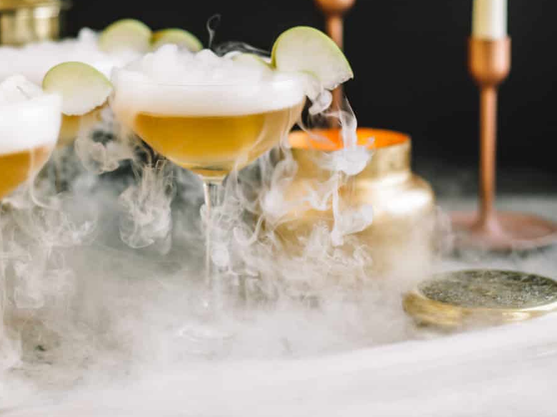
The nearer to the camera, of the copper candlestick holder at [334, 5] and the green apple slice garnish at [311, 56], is the green apple slice garnish.
